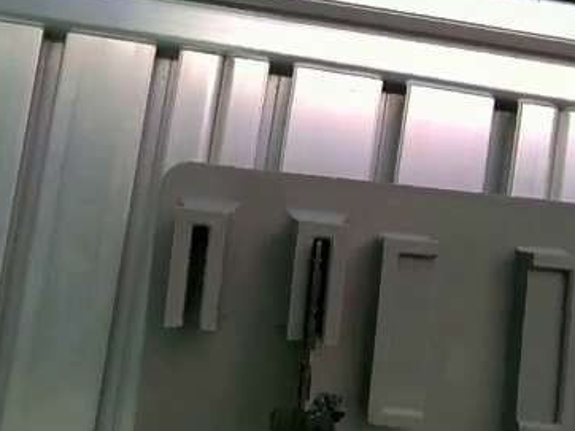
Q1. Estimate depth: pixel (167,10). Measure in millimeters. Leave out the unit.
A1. 211

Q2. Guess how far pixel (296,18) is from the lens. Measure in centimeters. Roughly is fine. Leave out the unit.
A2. 22

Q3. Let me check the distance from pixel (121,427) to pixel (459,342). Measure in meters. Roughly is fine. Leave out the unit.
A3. 0.12

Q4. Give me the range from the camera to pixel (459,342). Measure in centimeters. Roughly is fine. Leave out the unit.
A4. 21

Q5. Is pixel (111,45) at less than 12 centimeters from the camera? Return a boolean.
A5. False

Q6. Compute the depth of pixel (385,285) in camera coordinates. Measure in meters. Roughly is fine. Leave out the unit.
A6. 0.20

